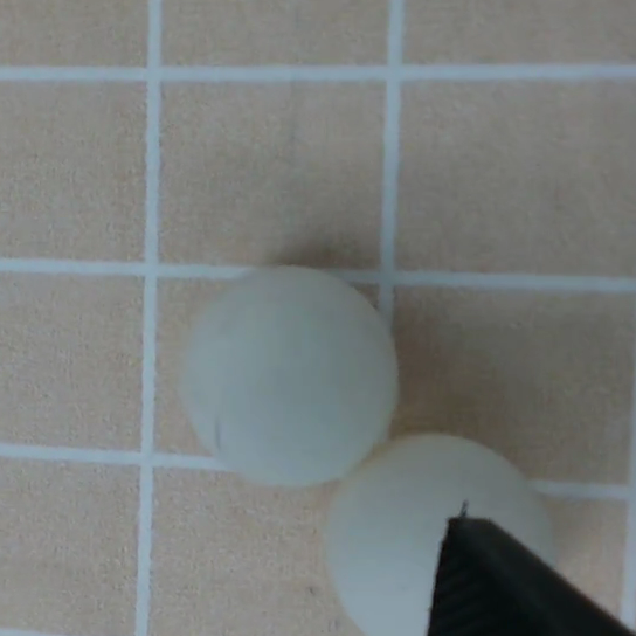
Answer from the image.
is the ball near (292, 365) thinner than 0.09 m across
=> Yes
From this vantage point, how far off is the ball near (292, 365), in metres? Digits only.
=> 0.17
